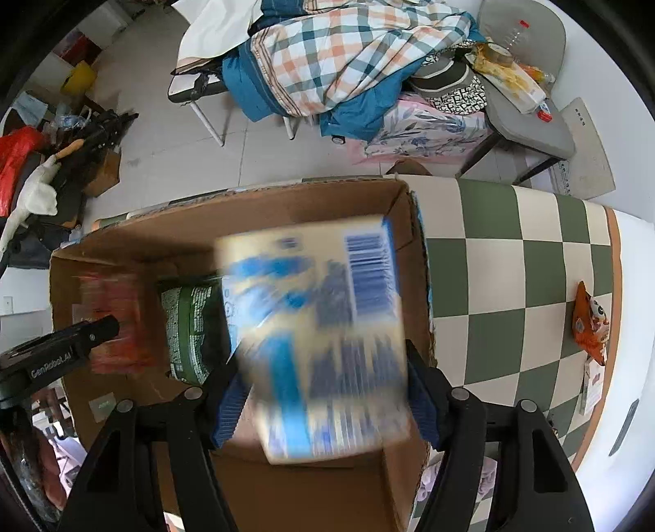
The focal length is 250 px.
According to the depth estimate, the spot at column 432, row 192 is 22.7 cm from the camera.
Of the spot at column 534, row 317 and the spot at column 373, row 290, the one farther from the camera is the spot at column 534, row 317.
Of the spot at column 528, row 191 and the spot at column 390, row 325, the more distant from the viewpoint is the spot at column 528, row 191.
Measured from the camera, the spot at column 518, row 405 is 6.2 cm away.
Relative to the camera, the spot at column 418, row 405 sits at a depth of 8.0 cm.
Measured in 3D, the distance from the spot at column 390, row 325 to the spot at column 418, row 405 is 3.3 cm.
